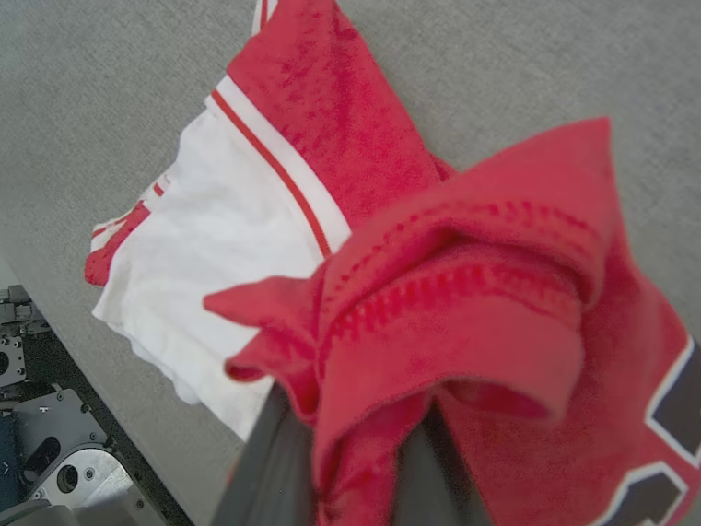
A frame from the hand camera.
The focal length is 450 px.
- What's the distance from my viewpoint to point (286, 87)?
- 19.0 centimetres.
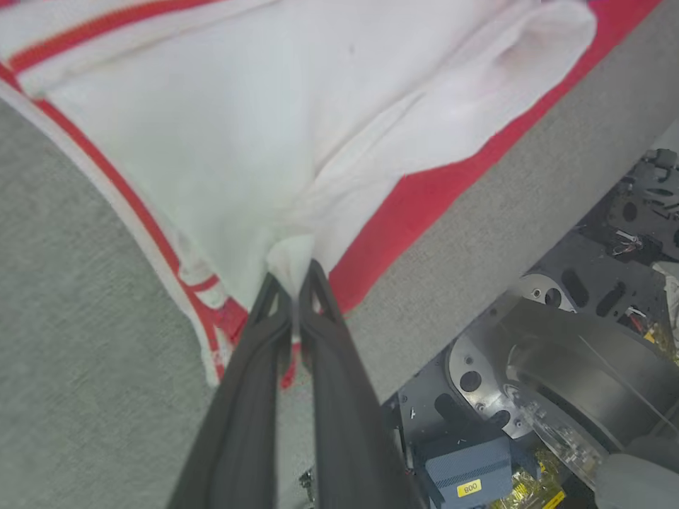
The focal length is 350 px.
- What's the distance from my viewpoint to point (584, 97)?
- 16.6 centimetres.
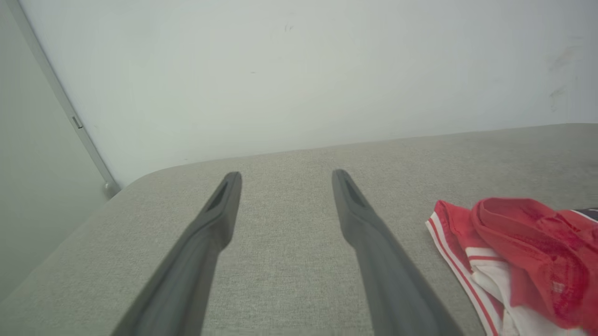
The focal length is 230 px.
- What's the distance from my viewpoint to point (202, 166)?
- 50.6 centimetres.
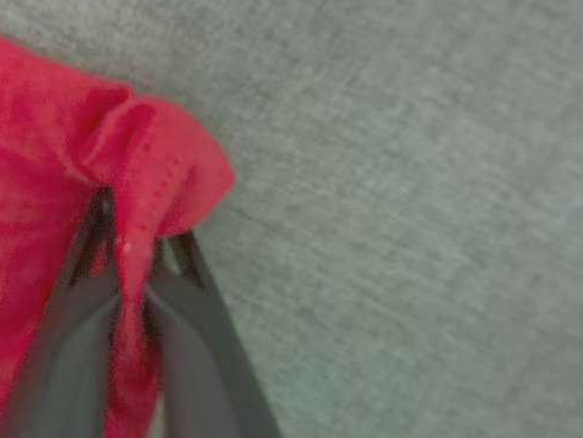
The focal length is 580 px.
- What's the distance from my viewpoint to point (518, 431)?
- 12.3 centimetres.
